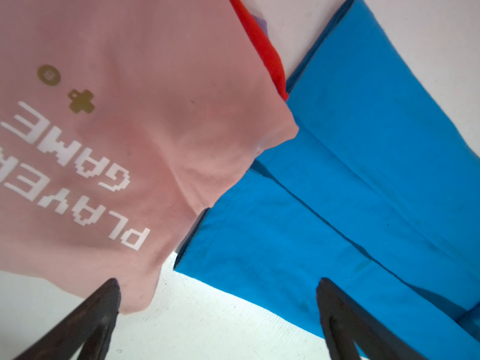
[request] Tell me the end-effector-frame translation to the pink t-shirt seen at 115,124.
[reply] Shift 4.9 cm to the left, 6.5 cm up and 3.9 cm forward.
